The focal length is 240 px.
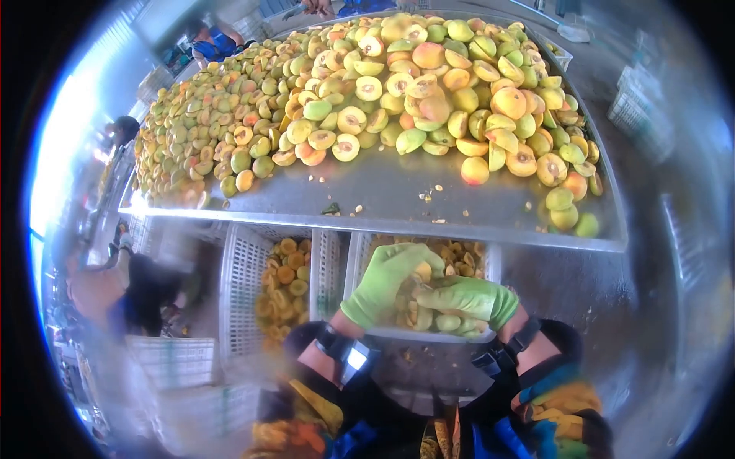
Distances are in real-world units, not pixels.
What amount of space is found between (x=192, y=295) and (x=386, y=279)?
44.01 inches

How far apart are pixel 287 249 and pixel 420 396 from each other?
68.9 cm

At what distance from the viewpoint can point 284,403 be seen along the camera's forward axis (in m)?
0.22

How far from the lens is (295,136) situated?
0.44m

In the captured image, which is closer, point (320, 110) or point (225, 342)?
point (320, 110)

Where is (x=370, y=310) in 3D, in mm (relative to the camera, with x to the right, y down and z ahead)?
(-24, 93, 287)

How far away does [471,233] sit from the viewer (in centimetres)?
35.3

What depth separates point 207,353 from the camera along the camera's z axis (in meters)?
0.71

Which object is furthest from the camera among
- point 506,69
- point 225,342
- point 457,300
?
point 225,342

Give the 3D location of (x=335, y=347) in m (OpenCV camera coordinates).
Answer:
(-0.069, 0.140, 0.272)

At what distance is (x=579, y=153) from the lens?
36.4cm

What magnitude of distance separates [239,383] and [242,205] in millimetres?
550

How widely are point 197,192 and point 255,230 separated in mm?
258

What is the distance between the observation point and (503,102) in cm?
36.3

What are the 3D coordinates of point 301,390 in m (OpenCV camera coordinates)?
(-0.110, 0.190, 0.231)

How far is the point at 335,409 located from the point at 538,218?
47.6cm

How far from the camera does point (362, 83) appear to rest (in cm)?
42.3

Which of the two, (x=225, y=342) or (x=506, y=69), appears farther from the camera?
(x=225, y=342)

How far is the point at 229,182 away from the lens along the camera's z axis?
50.2 centimetres

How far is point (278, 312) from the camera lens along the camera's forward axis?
0.69 m

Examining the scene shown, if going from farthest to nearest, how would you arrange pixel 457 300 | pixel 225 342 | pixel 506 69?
1. pixel 225 342
2. pixel 506 69
3. pixel 457 300

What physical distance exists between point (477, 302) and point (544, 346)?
12.4 cm
